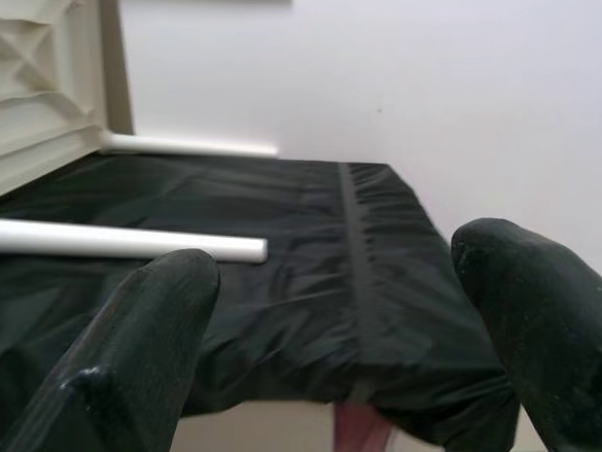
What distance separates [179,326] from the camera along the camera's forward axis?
0.256 feet

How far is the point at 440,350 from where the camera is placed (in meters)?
0.32

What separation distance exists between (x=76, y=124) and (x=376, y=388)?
30.22 inches

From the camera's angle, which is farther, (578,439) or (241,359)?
(241,359)

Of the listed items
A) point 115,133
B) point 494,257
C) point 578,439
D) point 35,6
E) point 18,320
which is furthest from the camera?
point 115,133

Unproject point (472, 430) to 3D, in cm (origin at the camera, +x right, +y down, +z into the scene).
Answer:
(14.0, 16.7, 34.2)

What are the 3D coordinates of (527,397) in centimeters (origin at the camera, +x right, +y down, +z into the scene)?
(4.2, 3.2, 7.7)

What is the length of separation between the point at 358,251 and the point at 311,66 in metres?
0.52

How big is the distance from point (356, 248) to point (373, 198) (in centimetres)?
25.4

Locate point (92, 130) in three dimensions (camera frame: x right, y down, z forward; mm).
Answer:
(-437, -200, 857)

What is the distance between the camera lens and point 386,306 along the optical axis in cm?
37.2

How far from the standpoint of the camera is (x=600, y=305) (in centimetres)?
6.5

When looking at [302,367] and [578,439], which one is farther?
[302,367]

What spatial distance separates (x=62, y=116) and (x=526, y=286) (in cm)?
86.2

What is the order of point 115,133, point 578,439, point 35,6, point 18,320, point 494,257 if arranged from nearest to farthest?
point 578,439 < point 494,257 < point 18,320 < point 35,6 < point 115,133

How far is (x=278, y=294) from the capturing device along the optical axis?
355 millimetres

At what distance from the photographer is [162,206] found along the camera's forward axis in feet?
1.77

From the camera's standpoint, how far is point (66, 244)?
0.37m

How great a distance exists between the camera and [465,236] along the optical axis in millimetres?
101

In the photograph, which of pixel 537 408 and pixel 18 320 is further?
pixel 18 320

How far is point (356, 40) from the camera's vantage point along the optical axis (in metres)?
0.84

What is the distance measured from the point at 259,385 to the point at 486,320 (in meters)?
0.26
